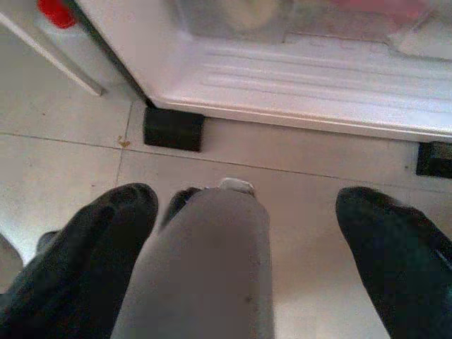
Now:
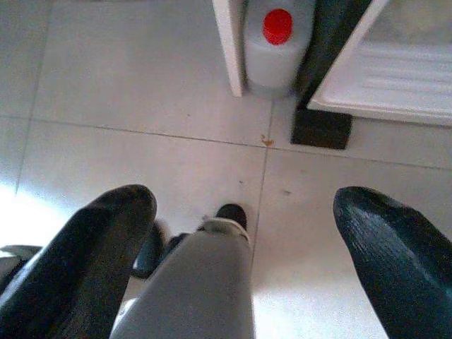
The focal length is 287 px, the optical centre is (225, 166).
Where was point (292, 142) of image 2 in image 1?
[146, 143]
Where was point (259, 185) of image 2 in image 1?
hidden
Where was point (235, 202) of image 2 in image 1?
hidden
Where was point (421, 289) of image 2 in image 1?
on the gripper
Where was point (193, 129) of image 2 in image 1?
[47, 129]
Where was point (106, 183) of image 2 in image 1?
out of view
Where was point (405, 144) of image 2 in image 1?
[263, 146]
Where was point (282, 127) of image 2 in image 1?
[139, 127]
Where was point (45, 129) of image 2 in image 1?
out of view
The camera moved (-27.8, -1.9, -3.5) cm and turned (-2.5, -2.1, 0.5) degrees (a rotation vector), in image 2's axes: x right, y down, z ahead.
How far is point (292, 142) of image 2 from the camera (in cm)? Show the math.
Match in image 1: (146, 143)
Lens distortion: small
Without the rotation = (146, 143) rotated by (2.5, 2.1, -0.5) degrees = (157, 131)
Shift in x = 157 - 292 = -135 px
Pixels from centre = 157 - 225 = -68 px
Depth = (focal length × move right - pixels from centre × move ahead) / shift = (287 × (-27.8) - (-68) × (-3.5)) / (-135) = (-7978.6 - 238) / (-135) = -8216.6 / (-135) = 60.9 cm
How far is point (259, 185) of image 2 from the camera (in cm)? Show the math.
Match in image 1: hidden, so can't triangulate
Depth ≈ 61.7 cm
